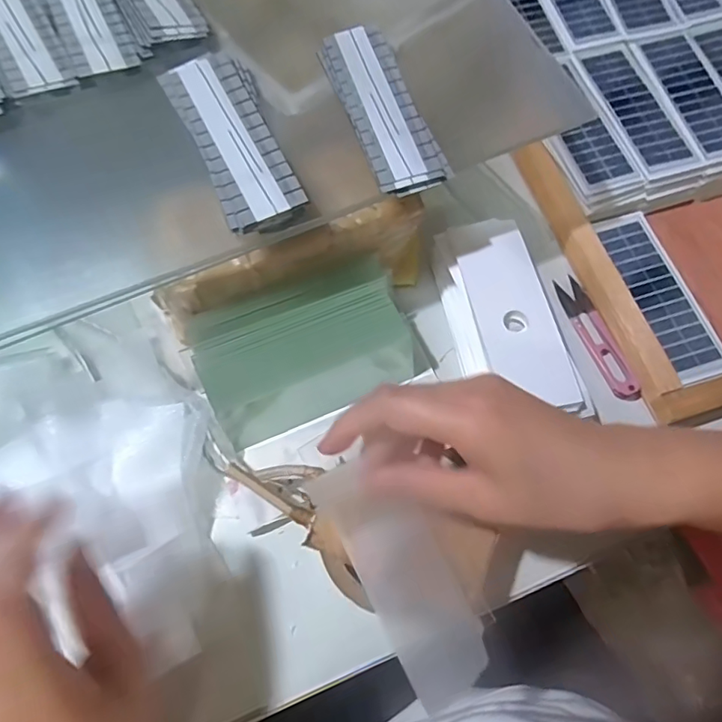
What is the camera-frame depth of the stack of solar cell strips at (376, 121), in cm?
32.9
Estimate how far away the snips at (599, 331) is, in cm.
39.5
